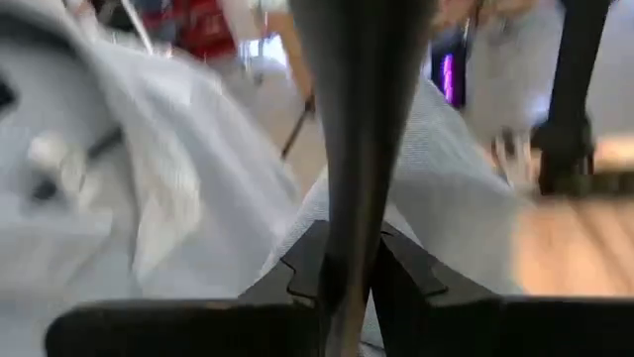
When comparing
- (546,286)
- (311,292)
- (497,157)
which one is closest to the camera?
(311,292)

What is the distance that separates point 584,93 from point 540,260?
27.4cm

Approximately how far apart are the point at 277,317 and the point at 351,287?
5.2cm

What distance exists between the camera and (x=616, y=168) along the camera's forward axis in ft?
1.99

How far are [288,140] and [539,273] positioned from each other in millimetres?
2426

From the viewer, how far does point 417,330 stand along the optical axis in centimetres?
6.3

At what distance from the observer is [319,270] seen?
0.228ft

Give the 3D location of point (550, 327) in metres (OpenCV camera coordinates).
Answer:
(0.026, 0.016, 0.035)

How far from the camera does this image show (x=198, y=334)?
0.116 feet

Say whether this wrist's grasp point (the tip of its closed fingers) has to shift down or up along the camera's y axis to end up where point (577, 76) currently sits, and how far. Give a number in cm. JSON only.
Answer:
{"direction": "up", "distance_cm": 17.8}

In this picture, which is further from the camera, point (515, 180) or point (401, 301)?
point (515, 180)

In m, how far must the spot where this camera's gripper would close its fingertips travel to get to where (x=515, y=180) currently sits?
0.67

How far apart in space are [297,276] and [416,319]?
25 millimetres

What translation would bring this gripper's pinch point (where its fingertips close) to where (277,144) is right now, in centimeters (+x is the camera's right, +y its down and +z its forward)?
(-37.0, -33.8, 267.4)

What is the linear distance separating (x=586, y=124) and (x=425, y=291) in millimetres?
633

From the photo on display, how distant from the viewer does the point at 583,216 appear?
0.57 meters

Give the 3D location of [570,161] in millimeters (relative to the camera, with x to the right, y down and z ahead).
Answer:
(436, -35, 552)

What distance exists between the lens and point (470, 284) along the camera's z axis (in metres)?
0.06

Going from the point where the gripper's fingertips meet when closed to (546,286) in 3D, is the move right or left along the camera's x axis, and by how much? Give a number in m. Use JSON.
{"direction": "right", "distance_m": 0.342}

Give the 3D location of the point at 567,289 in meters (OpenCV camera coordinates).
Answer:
(0.377, 0.164, 0.483)

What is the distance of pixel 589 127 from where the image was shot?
1.723ft

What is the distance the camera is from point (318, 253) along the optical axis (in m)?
0.08

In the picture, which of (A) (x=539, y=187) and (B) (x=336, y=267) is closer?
(B) (x=336, y=267)

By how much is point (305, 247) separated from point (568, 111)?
605 mm

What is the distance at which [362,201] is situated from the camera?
0.07 meters

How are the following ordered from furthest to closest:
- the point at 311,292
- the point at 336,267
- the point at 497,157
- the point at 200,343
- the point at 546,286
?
the point at 497,157
the point at 546,286
the point at 336,267
the point at 311,292
the point at 200,343

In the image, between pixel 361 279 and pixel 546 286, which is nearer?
pixel 361 279
